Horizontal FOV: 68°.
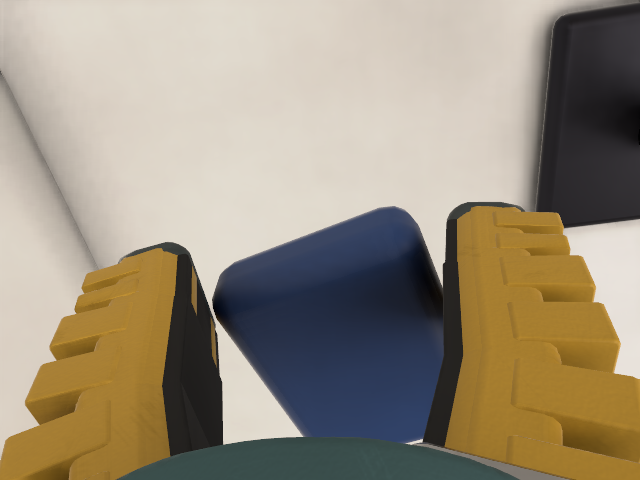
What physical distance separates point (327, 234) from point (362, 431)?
6.7 cm

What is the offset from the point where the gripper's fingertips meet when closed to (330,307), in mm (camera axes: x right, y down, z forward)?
(2, 3, 3)

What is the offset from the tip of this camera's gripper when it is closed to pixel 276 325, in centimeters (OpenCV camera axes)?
(-1.2, 0.8, 0.6)

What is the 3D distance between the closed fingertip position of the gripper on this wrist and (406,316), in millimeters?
23

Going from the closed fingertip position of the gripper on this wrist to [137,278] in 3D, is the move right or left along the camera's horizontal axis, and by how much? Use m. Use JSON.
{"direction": "left", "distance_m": 0.042}

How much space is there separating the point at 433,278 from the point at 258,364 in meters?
0.054

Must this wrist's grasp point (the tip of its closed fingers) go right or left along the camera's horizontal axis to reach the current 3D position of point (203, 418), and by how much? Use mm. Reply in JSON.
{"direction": "left", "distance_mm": 23}

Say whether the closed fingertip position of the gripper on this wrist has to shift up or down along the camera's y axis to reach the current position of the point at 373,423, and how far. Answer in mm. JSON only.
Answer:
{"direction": "down", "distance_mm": 42}

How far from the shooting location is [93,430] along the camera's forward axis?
0.070m

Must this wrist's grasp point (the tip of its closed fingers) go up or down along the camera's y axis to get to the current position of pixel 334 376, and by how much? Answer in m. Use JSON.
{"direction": "down", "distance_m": 0.025}

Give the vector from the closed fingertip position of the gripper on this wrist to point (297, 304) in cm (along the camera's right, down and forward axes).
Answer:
(-0.6, 0.2, 0.2)

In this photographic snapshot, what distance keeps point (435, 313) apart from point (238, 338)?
0.174 ft

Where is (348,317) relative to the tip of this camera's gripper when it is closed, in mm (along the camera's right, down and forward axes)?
(7, 6, 5)

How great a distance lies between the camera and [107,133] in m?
0.287

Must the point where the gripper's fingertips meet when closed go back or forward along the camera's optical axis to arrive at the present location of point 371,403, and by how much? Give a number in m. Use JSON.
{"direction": "forward", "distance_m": 0.022}

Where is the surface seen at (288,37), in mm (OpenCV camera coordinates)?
(-17, -110, 256)

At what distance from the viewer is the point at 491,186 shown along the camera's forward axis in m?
0.301

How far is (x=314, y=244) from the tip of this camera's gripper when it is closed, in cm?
1.4

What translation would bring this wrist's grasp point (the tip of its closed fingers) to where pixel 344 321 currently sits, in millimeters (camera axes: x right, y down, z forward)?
(6, 7, 5)

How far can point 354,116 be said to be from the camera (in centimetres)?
27.9
